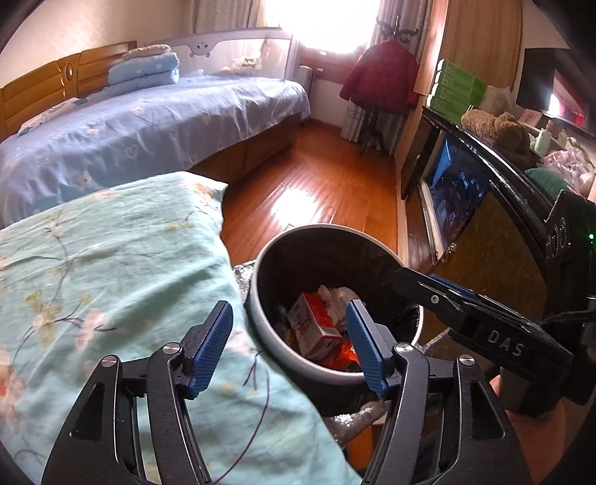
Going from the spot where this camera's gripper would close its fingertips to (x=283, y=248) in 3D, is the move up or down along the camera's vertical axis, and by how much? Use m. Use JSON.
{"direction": "up", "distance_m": 0.031}

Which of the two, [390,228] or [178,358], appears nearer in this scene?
[178,358]

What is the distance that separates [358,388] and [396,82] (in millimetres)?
2012

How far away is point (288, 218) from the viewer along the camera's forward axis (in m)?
1.048

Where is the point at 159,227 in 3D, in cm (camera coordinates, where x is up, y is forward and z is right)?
(2.0, 23.2, -14.3)

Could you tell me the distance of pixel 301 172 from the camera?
139.3 cm

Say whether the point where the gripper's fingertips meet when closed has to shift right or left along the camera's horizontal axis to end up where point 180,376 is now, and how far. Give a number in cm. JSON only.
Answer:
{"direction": "left", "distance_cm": 3.7}

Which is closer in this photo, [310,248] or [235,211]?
[310,248]

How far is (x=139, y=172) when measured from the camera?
483mm

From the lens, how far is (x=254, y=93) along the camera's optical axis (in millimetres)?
920

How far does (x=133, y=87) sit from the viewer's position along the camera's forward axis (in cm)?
102.2

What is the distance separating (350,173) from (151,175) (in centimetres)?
132.7

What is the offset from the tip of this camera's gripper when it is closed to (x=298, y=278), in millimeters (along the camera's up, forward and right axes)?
(-13, 197, 18)

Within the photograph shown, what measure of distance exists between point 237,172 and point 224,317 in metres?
1.042

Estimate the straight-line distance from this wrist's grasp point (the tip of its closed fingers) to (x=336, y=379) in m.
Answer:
0.096

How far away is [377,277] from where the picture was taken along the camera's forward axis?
0.308 m

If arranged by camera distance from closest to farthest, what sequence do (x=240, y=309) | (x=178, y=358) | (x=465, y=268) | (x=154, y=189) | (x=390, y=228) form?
1. (x=178, y=358)
2. (x=240, y=309)
3. (x=154, y=189)
4. (x=465, y=268)
5. (x=390, y=228)

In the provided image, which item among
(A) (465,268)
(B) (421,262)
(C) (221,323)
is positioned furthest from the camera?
(B) (421,262)

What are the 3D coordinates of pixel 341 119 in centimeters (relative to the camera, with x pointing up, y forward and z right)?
(134.7, 215.1, 58.8)

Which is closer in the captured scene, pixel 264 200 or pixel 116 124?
pixel 116 124

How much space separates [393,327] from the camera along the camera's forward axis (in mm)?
255

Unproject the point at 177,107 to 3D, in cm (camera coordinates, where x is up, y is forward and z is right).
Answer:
(42.4, 55.8, -33.4)

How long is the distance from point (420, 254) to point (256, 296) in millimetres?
671

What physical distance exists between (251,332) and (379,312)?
197mm

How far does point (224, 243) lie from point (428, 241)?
743 mm

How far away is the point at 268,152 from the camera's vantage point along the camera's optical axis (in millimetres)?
1292

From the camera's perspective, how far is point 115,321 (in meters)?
0.146
